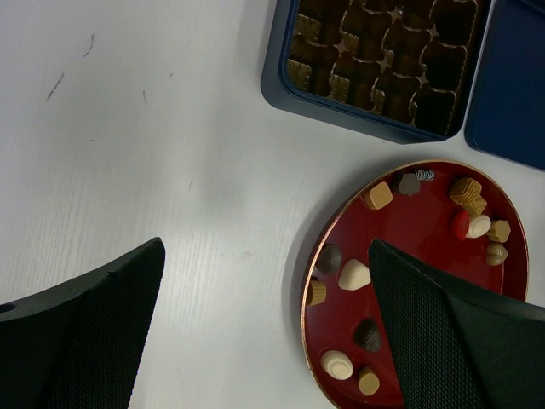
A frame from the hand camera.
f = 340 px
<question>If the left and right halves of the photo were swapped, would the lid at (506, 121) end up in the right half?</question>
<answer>no</answer>
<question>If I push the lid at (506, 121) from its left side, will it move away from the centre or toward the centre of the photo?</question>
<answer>away from the centre</answer>
